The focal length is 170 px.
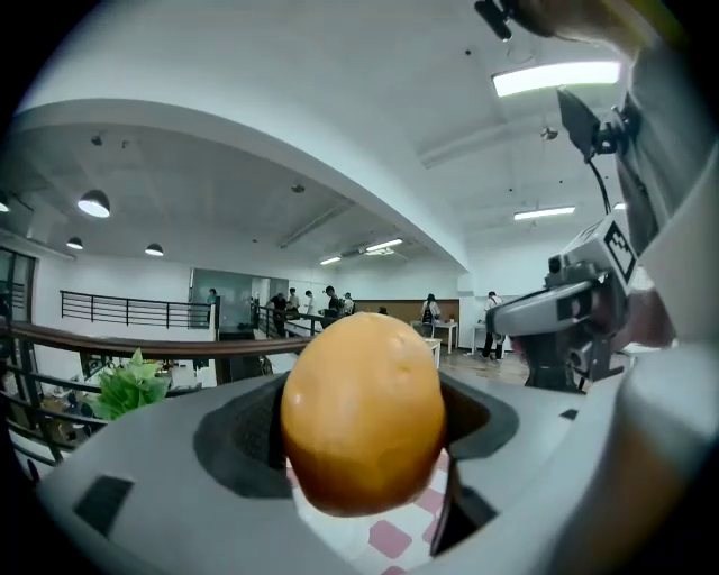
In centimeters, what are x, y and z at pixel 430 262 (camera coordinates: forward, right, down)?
(490.2, 215.1, -80.4)

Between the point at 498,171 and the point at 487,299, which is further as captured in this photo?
the point at 487,299

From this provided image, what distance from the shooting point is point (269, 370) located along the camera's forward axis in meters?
4.167

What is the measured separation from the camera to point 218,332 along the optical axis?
4.496 meters

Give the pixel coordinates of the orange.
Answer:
[363, 412]

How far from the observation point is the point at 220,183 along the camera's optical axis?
8.461ft

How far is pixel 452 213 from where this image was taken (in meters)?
3.255

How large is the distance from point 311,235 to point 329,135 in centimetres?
443.2

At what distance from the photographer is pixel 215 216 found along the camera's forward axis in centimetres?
371.1

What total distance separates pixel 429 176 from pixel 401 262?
3.215 meters

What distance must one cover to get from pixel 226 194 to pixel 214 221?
1761 millimetres

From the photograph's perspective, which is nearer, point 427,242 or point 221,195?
point 427,242

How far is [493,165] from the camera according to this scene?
2.018m

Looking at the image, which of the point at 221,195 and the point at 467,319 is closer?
the point at 221,195

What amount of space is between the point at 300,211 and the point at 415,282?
388.9cm

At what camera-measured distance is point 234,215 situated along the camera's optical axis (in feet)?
12.543

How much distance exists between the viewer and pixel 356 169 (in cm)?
120.3

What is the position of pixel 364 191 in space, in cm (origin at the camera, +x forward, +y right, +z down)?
(129.9, 3.6, -81.2)
